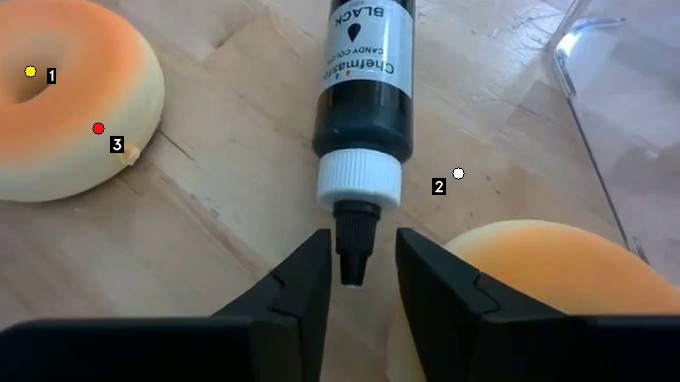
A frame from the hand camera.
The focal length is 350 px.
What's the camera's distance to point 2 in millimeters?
139 millimetres

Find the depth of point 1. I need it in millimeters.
126 millimetres

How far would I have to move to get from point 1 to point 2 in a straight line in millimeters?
166 millimetres

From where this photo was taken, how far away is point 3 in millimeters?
115 millimetres

